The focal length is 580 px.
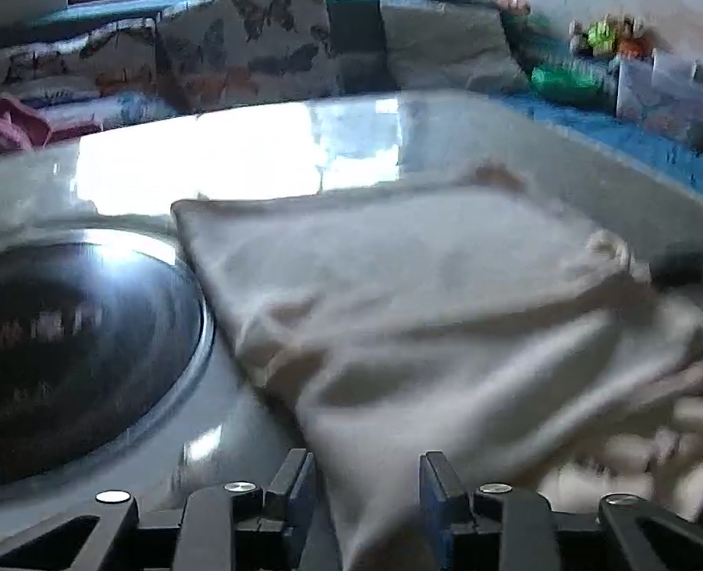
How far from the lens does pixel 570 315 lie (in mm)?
297

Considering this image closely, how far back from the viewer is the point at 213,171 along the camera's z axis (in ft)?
1.617

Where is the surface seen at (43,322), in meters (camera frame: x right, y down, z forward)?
(-0.181, 0.019, 0.305)

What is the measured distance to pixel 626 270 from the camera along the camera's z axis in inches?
12.55

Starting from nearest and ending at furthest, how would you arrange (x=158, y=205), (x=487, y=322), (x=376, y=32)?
(x=487, y=322) < (x=158, y=205) < (x=376, y=32)

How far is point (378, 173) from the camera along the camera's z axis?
1.646ft

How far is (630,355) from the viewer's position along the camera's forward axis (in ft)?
0.887

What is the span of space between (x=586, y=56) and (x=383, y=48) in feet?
2.842

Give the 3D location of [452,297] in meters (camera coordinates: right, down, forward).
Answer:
(0.058, 0.007, 0.332)

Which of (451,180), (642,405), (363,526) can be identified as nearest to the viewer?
(363,526)

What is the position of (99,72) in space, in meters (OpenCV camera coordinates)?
(-0.778, -0.668, 1.592)

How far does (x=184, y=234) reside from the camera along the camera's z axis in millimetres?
377

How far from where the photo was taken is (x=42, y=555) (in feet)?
0.250

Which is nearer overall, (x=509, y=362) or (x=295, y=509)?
(x=295, y=509)

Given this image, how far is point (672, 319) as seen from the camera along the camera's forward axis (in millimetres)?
295

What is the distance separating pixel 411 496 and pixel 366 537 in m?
0.020

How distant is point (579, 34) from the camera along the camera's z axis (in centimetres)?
221.6

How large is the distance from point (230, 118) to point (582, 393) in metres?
0.510

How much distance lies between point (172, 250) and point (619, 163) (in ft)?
1.614

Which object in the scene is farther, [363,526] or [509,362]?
[509,362]

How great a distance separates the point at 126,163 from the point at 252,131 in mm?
142

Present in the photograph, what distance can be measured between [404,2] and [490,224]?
80.25 inches

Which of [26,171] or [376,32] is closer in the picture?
[26,171]
